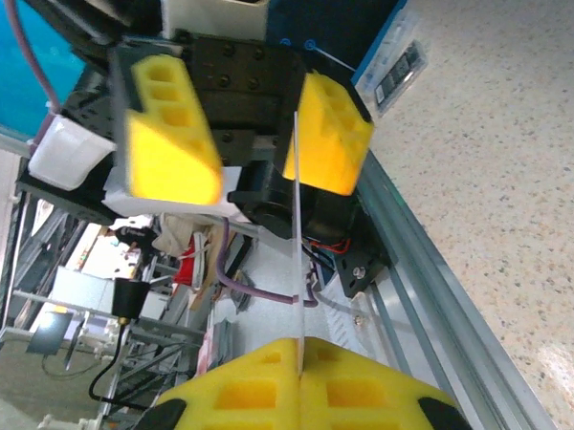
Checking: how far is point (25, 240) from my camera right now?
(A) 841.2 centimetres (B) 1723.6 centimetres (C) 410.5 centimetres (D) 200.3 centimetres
(C)

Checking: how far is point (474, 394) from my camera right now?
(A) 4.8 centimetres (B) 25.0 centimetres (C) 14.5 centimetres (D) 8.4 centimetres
(B)

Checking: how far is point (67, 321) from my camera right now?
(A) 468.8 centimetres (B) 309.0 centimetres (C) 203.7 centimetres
(B)

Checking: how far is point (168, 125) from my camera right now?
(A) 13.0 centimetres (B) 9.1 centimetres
(A)

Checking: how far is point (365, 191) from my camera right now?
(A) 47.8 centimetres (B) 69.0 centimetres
(A)

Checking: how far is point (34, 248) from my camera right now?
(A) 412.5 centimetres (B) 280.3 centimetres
(A)

